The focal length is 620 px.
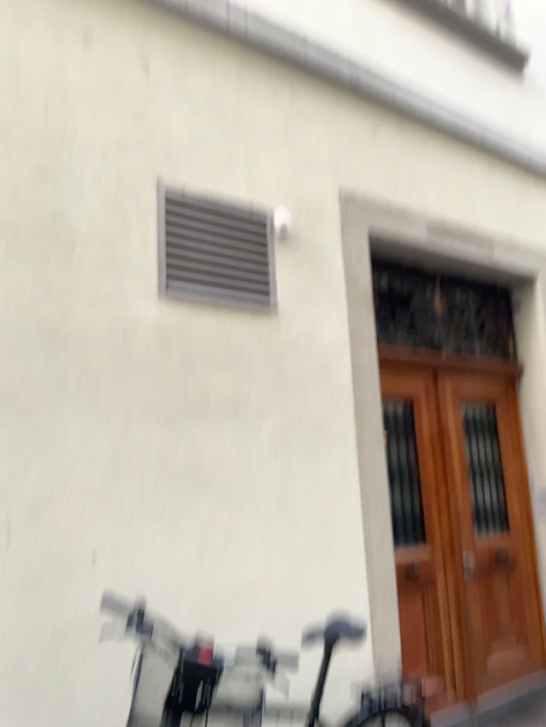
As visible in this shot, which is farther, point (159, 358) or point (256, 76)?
point (256, 76)

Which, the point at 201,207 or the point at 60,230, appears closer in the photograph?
the point at 60,230

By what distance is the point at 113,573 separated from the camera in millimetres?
2188

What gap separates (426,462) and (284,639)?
1.56 metres

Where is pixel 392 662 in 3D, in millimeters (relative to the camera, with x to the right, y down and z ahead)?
(554, 1407, 2883)

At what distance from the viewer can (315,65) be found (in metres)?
3.27

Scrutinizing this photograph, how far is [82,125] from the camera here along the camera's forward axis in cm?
244

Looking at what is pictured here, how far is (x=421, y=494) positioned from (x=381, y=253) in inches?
57.7

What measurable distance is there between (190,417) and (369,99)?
2.21 m

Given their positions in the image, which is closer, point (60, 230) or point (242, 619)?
point (60, 230)

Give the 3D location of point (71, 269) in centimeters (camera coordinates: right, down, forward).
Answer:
(-76, -34, 231)

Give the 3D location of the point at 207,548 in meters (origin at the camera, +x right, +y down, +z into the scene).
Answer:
(-0.26, 0.74, 2.43)

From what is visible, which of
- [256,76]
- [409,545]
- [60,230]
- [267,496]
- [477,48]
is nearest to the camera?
[60,230]

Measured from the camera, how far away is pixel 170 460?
94.6 inches

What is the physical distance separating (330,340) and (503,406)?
1851mm

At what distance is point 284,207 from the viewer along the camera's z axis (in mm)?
3029

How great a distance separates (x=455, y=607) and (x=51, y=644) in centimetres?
246

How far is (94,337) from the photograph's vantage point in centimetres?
231

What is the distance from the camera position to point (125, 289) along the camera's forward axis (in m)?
2.43

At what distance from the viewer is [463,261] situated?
3990 millimetres

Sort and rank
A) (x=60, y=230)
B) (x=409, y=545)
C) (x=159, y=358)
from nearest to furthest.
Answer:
(x=60, y=230) < (x=159, y=358) < (x=409, y=545)

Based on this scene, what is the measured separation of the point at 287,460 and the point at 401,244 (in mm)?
1559

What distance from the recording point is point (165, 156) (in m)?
2.65
